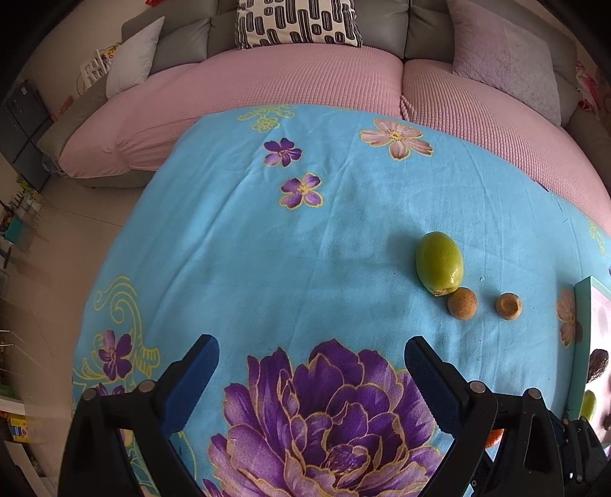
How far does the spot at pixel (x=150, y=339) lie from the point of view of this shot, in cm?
It's about 15.6 centimeters away.
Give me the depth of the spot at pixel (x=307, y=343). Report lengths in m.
0.158 meters or so.
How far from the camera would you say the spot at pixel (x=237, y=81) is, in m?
Looks like 0.356 meters.
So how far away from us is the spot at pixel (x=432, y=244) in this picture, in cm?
Roughly 16.0 centimeters.
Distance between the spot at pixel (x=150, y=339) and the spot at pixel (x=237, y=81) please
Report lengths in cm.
I get 49.5 centimeters.
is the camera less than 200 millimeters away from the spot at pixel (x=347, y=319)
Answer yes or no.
Yes.
